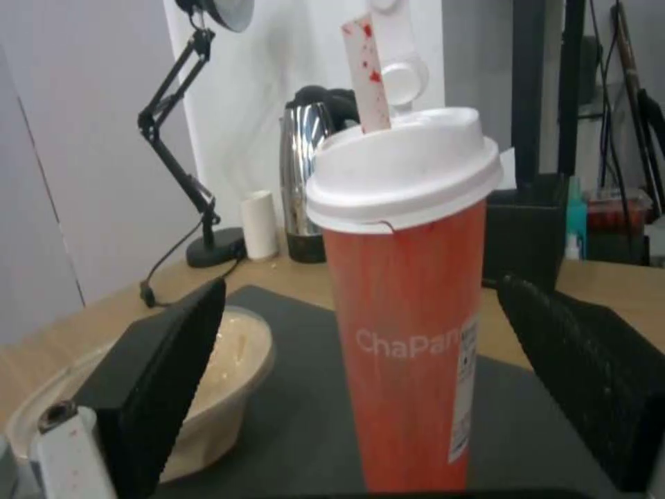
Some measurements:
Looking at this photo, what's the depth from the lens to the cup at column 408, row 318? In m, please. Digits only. 0.136
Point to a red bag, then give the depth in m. Not in view.
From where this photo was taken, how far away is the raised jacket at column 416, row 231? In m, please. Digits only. Not in frame.
